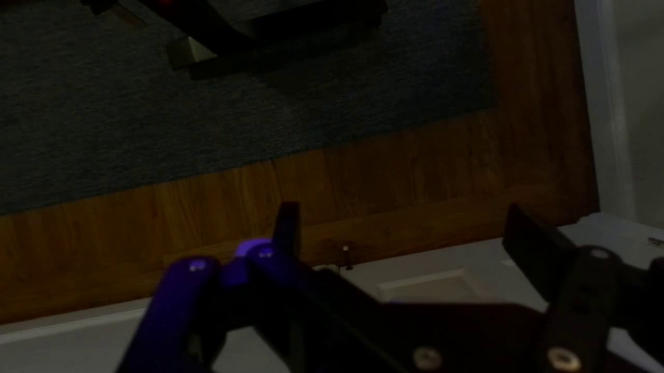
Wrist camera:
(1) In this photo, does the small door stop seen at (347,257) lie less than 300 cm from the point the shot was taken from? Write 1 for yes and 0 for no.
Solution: 1
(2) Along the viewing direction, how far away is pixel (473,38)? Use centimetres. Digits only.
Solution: 118.8
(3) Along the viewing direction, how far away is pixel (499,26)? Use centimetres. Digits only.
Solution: 118.1
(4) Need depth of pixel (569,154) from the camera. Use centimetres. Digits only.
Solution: 123.3
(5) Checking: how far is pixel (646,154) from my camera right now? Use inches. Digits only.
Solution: 41.1
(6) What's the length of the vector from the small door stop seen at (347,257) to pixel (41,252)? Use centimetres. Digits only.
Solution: 104.7
